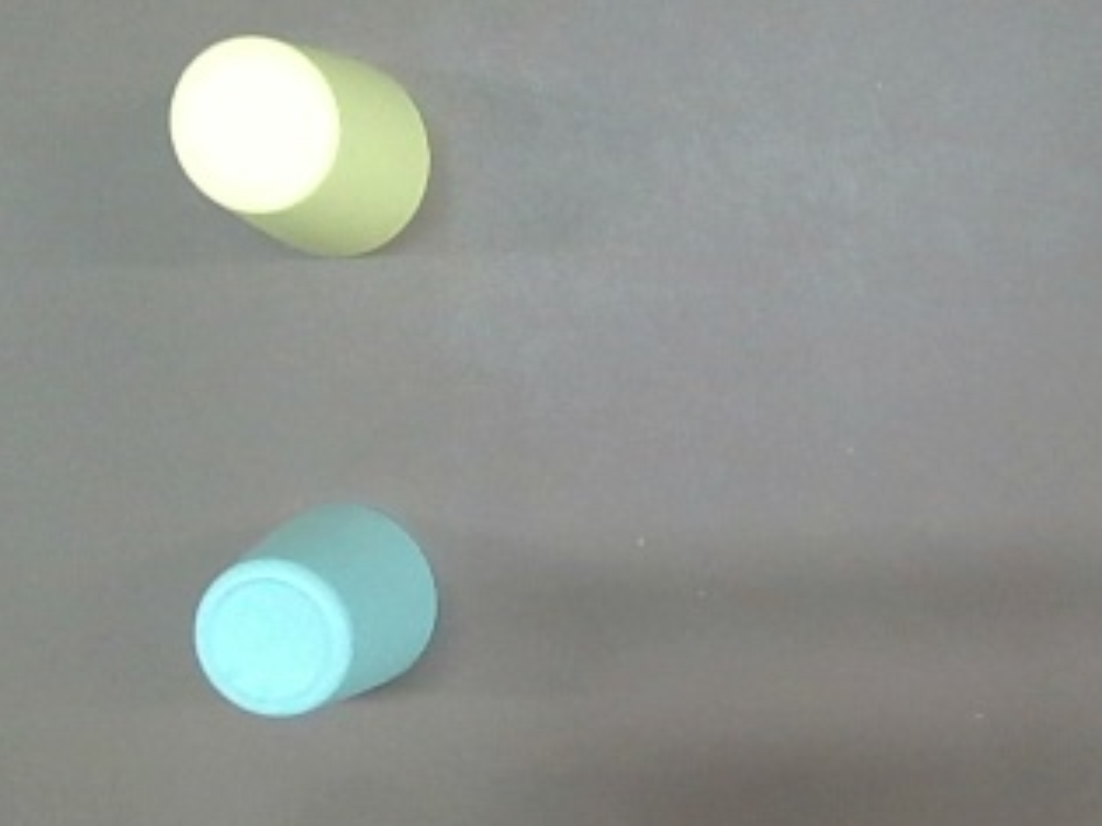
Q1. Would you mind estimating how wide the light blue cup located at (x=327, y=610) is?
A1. about 6.4 cm

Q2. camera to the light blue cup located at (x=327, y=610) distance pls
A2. about 46.8 cm

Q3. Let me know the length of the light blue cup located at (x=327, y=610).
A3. about 9.6 cm

